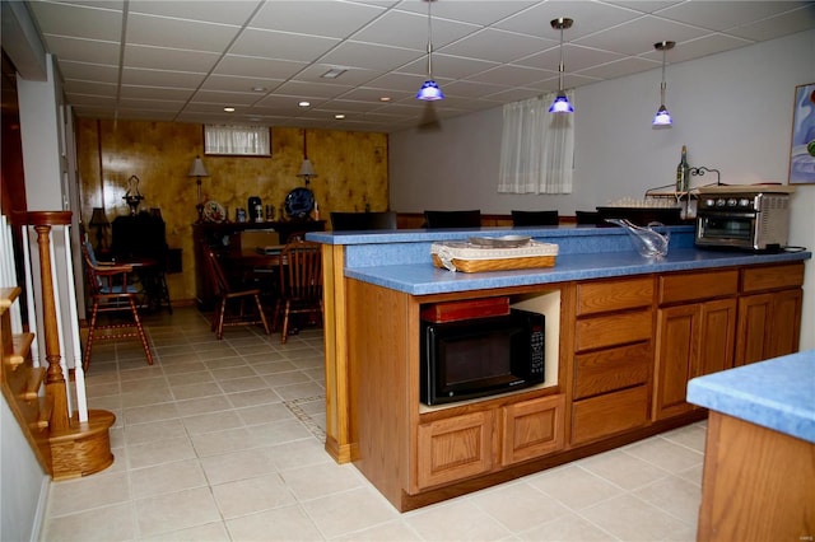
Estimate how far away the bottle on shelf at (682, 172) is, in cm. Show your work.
Endpoints: (684, 145), (682, 193)
Real span ≈ 37.9 cm
Apparent span = √((684 − 682)² + (193 − 145)²) = 48 px
Focal length ≈ 560 px
Depth = focal length × real span / apparent span = 560 × 37.9 / 48 = 442.2 cm
